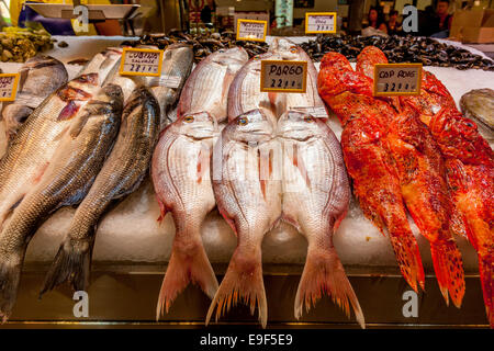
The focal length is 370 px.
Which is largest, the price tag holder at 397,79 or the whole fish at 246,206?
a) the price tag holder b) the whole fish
b
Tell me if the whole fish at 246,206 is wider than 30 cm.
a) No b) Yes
a
